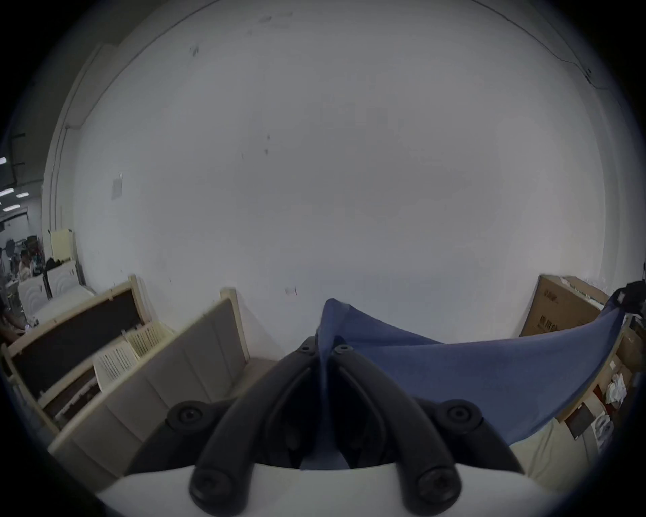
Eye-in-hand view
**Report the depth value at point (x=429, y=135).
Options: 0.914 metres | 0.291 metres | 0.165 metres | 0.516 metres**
0.516 metres

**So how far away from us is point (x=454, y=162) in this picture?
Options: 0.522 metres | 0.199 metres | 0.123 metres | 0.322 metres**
0.522 metres

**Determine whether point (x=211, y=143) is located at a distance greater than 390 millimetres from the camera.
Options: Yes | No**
Yes

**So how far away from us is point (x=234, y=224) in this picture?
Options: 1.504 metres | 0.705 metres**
0.705 metres

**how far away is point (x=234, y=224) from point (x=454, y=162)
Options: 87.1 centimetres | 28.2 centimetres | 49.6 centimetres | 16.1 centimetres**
87.1 centimetres

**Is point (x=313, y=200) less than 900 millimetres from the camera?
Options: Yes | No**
Yes

